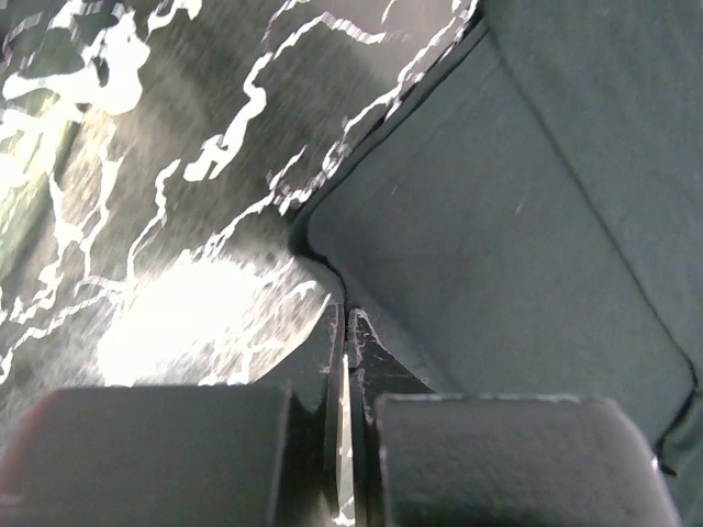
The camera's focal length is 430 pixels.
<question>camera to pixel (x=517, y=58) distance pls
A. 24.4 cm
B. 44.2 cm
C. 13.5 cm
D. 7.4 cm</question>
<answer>A.</answer>
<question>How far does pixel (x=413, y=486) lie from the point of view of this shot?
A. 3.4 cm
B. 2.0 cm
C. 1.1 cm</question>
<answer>A.</answer>
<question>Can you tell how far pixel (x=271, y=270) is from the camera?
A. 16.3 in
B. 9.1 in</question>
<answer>B.</answer>
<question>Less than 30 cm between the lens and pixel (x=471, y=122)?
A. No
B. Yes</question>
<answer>B.</answer>
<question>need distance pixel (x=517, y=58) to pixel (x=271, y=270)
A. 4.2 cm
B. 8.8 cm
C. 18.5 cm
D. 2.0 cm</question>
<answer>C.</answer>
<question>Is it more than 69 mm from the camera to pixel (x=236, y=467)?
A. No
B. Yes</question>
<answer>A.</answer>
